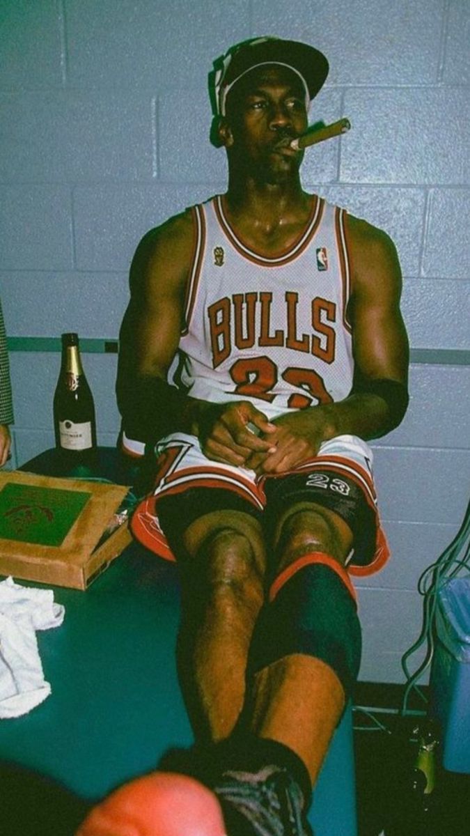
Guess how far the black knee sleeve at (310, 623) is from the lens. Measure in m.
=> Approx. 1.325 m
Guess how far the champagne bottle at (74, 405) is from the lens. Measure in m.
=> Approx. 2.251 m
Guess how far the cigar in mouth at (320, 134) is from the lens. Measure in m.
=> Approx. 1.831 m
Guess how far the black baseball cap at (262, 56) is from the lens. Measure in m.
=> Approx. 1.908 m
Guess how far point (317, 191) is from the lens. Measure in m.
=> Approx. 2.100 m
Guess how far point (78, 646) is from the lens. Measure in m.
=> Approx. 1.515 m
